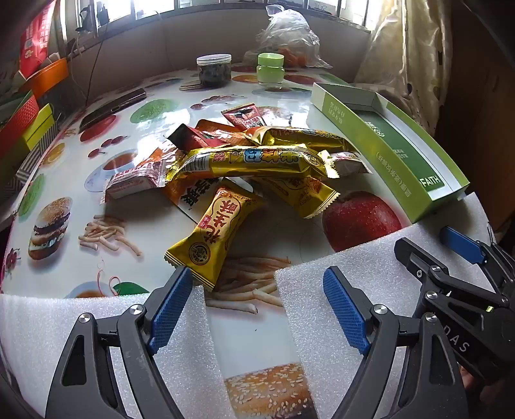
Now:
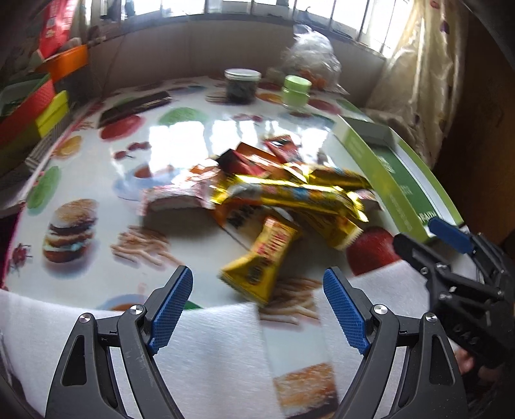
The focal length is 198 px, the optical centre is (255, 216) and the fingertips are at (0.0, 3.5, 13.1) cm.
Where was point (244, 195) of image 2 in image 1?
[194, 167]
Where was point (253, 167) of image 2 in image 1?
[209, 140]
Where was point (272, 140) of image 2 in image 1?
[232, 111]
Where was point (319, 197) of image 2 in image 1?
[273, 155]
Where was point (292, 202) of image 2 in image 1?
[246, 168]
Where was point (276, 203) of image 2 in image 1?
[230, 171]
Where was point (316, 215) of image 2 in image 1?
[277, 179]
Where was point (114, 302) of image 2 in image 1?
[78, 290]
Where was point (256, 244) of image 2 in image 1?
[202, 218]
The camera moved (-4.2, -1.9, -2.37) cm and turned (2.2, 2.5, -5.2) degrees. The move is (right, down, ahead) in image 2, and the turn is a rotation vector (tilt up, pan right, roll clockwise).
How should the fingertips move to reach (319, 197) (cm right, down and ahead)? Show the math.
Match in image 1: (273, 155)
Lens distortion: small
With the camera's turn undone = (273, 155) rotated by (-2.2, -2.5, 5.2) degrees = (269, 165)
Shift in x = 269 - 319 = -50 px
Pixels from centre = 269 - 255 = 14 px
Depth = (focal length · move right - pixels from centre · move ahead) / shift = (198 · (-4.2) - 14 · (-2.37)) / (-50) = (-831.6 - (-33.18)) / (-50) = -798.42 / (-50) = 16.0 cm
Right of the camera = (x - centre x) · depth / focal length = (319 - 255) · 16.0 / 198 = 5.2 cm
Down from the camera = (y - centre y) · depth / focal length = (197 - 216) · 16.0 / 198 = -1.5 cm
From the fingertips = (right, down, depth) - fingertips = (5.2, -1.5, 16.0) - (0.0, 3.5, 13.1) = (5.2, -5.0, 2.9) cm
Between the fingers? no
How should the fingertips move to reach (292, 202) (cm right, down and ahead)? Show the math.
Match in image 1: (246, 168)
Lens distortion: small
With the camera's turn undone = (246, 168) rotated by (-2.2, -2.5, 5.2) degrees = (241, 175)
Shift in x = 241 - 292 = -51 px
Pixels from centre = 241 - 255 = -14 px
Depth = (focal length · move right - pixels from centre · move ahead) / shift = (198 · (-4.2) - (-14) · (-2.37)) / (-51) = (-831.6 - 33.18) / (-51) = -864.78 / (-51) = 17.0 cm
Right of the camera = (x - centre x) · depth / focal length = (292 - 255) · 17.0 / 198 = 3.2 cm
Down from the camera = (y - centre y) · depth / focal length = (202 - 216) · 17.0 / 198 = -1.2 cm
From the fingertips = (right, down, depth) - fingertips = (3.2, -1.2, 17.0) - (0.0, 3.5, 13.1) = (3.2, -4.7, 3.9) cm
Between the fingers? no
